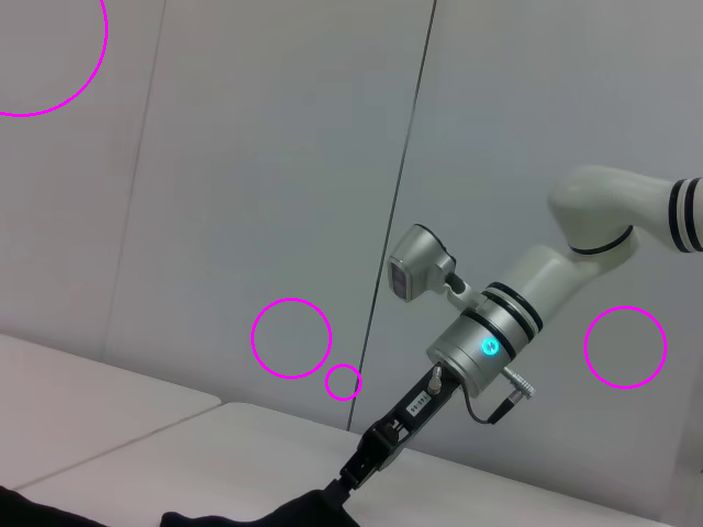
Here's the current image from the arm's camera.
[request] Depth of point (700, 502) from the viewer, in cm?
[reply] From the viewpoint of this photo, point (700, 502) is 80.4 centimeters away.
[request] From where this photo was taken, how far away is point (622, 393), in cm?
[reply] The depth of point (622, 393) is 81.7 centimeters.
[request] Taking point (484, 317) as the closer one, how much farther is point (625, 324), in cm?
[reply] Compared with point (484, 317), point (625, 324) is farther from the lens by 25.1 centimeters.
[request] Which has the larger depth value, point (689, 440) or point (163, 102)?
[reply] As for point (689, 440) and point (163, 102), the farther away is point (163, 102).
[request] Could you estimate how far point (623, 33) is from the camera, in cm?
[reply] In camera coordinates, point (623, 33) has a depth of 81.3 centimeters.
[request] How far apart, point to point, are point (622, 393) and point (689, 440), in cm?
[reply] The segment joining point (622, 393) and point (689, 440) has a length of 9.2 centimeters.
